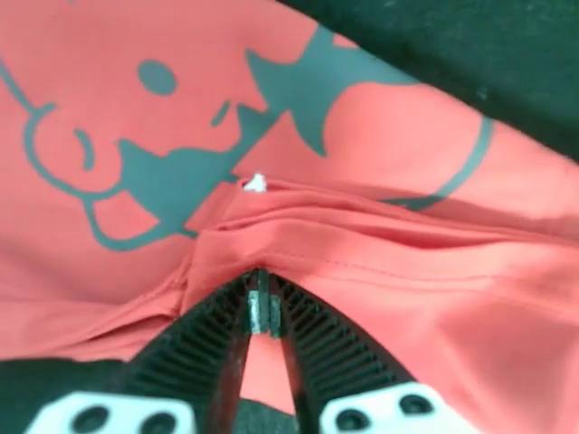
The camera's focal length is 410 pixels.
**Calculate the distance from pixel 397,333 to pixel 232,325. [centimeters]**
6.4

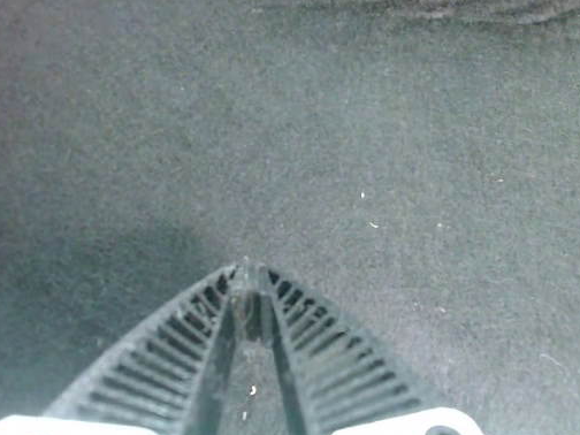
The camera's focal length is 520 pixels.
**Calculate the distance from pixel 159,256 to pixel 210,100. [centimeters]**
5.2

